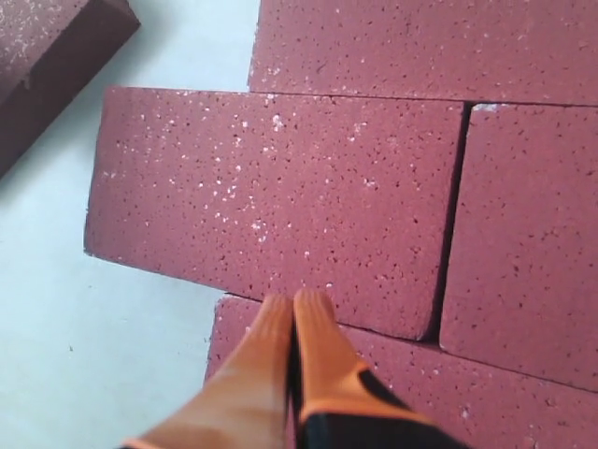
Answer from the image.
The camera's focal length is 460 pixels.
**Which is the closer of the two, the surface at [408, 336] or the surface at [138, 49]? Answer in JSON.**
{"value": "surface at [408, 336]"}

**Estimate how far from the lens the surface at [276, 248] is. Report lengths in cm. Round it. Answer in JSON.**
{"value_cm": 26}

**Given 40cm, is the surface at [594, 69] nearer the camera than that? Answer in JSON.**
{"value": true}

**Can you tell how far the surface at [522, 109] is from the camera, in cm? Round it. Answer in JSON.**
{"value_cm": 21}

**Along the viewing direction, how far away is the surface at [241, 197], in cm? Round it. Answer in JSON.**
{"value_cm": 27}

**How far does the camera sit from the surface at [459, 225], in cm? Round it. Answer in JSON.**
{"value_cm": 22}

**What is the distance between the surface at [594, 69] and the surface at [276, 248], measured point to point, in cm? Round it. Answer in JSON.**
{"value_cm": 17}

